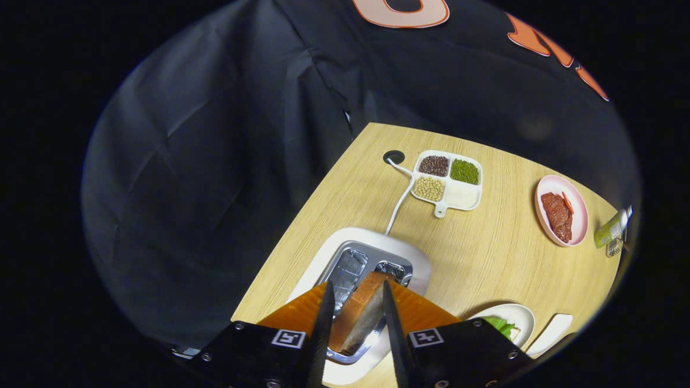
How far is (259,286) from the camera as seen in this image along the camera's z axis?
1.185 ft

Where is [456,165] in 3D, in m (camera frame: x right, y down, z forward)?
(0.256, -0.081, 0.391)

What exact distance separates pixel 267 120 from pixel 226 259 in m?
0.66

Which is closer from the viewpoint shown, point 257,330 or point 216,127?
point 257,330

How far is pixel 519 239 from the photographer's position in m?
0.25

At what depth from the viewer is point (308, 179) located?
84.7 centimetres

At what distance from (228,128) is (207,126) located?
0.274ft

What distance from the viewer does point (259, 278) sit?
1.230 ft

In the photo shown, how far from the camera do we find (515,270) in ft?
0.73

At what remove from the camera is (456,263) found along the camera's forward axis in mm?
280

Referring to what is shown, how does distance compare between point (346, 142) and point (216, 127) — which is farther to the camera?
point (346, 142)

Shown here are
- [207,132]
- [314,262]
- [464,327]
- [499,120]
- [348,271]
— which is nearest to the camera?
[464,327]

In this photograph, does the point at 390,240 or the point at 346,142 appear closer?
the point at 390,240

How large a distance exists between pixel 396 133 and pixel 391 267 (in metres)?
0.49

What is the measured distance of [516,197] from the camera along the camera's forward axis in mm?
306

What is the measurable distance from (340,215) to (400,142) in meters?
0.29

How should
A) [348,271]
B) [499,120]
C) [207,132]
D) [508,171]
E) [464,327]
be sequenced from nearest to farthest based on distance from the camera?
[464,327], [348,271], [508,171], [499,120], [207,132]

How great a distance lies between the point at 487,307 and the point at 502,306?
0.106 ft

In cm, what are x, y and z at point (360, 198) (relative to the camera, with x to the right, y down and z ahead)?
(3.5, 1.0, 43.2)

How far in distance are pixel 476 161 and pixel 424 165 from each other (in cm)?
13.4

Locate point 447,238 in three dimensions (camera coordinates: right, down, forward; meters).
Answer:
(0.190, 0.093, 0.315)

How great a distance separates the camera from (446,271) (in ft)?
0.91

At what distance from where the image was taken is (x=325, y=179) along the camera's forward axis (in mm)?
502
